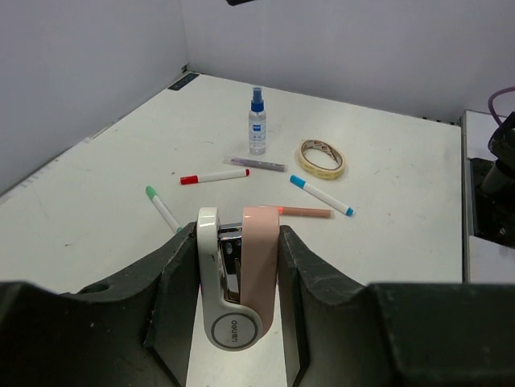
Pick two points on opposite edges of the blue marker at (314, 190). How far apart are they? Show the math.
Physical size ≈ 12.2 cm
Opposite edges: (291, 177), (353, 214)
Size in pixels = √((353 - 291)² + (214 - 177)²) = 72 px
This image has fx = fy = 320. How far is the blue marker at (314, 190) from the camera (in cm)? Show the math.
Distance from the camera = focal length × physical size / size in pixels = 320 × 12.2 / 72 = 54.2 cm
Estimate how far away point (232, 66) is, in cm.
89.0
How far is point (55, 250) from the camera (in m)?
0.457
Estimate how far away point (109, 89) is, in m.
0.714
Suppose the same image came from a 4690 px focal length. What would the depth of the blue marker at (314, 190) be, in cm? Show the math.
Distance from the camera = focal length × physical size / size in pixels = 4690 × 12.2 / 72 = 794.7 cm
